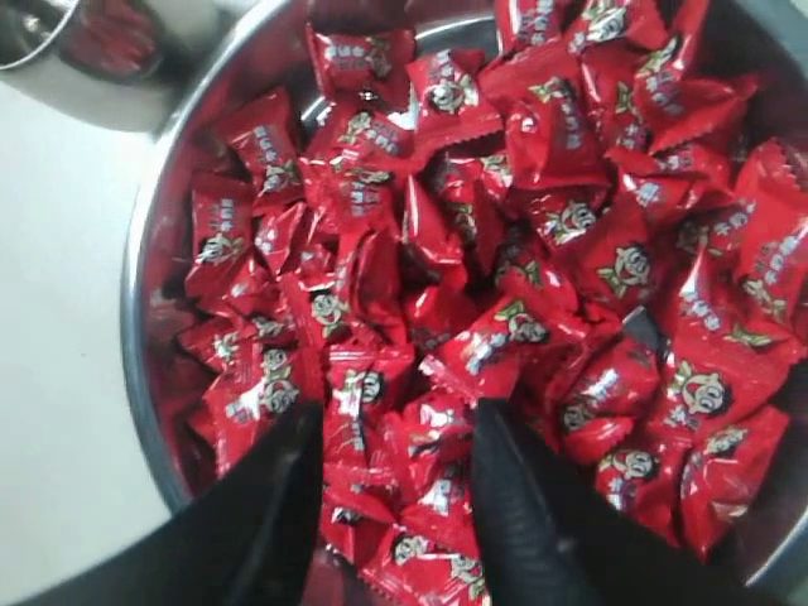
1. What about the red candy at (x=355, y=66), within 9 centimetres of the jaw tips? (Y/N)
N
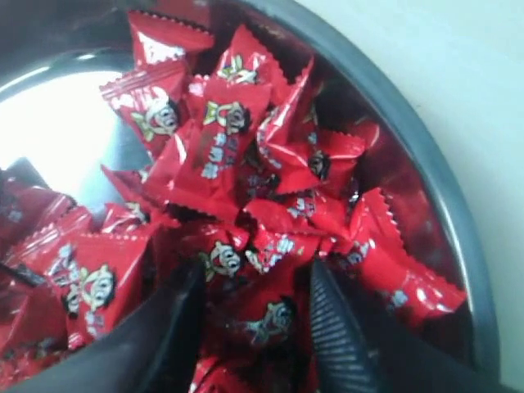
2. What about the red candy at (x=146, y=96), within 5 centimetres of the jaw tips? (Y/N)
N
